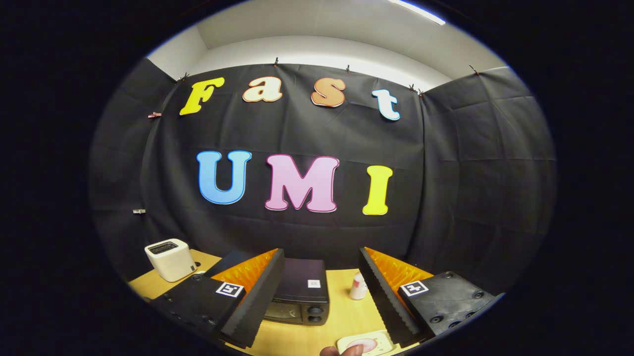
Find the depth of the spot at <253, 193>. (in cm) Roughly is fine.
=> Depth: 77 centimeters.
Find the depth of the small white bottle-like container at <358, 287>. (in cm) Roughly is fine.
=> Depth: 42 centimeters.
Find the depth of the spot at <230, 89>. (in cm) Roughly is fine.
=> Depth: 72 centimeters.
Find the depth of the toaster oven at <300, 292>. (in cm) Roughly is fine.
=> Depth: 30 centimeters.
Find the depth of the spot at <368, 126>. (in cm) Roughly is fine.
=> Depth: 85 centimeters.
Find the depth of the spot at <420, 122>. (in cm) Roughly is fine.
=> Depth: 91 centimeters.
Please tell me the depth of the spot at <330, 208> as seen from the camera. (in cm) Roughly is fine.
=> I'd estimate 82 centimeters.
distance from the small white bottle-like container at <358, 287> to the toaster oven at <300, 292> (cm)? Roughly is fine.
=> Around 23 centimeters.
